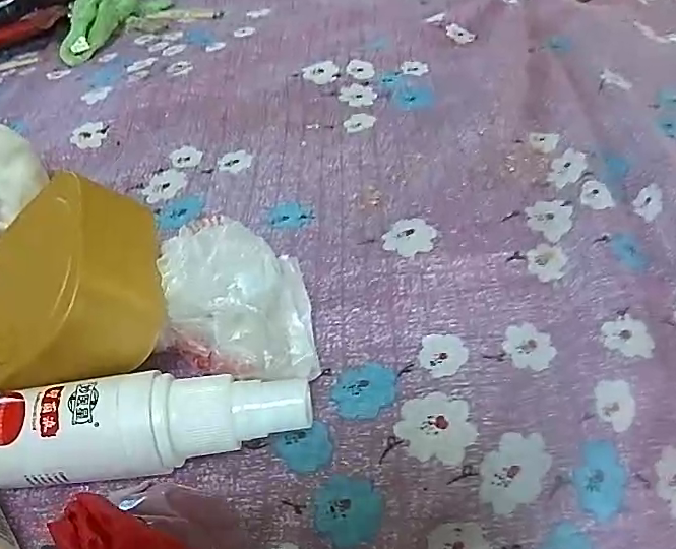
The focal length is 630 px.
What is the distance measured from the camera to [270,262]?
183 millimetres

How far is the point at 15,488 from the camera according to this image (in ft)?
0.513

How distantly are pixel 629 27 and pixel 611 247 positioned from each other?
307 millimetres

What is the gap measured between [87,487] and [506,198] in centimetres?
20.4

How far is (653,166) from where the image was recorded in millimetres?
277

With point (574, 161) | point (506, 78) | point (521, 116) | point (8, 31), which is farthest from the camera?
point (8, 31)

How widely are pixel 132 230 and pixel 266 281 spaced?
44 mm

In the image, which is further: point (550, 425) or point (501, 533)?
point (550, 425)

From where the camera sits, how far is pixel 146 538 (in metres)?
0.091

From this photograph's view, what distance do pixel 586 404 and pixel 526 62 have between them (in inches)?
10.79

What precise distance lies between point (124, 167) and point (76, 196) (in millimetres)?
152

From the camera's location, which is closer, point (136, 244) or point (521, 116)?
point (136, 244)

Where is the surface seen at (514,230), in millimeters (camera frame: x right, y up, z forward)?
(73, 20, 250)

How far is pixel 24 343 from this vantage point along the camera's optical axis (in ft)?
0.545

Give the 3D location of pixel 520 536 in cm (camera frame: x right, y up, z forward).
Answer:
(5.1, -6.4, 14.9)

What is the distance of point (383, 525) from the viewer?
15.5 centimetres

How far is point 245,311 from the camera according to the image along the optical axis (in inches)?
7.03

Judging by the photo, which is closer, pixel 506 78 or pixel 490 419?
pixel 490 419

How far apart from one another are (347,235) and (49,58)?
42.5 centimetres

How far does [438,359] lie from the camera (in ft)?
0.653

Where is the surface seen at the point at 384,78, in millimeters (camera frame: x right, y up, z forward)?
(34, 122, 378)

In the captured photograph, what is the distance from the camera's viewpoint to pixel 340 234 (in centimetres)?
25.6

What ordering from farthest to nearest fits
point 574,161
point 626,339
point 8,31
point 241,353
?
1. point 8,31
2. point 574,161
3. point 626,339
4. point 241,353
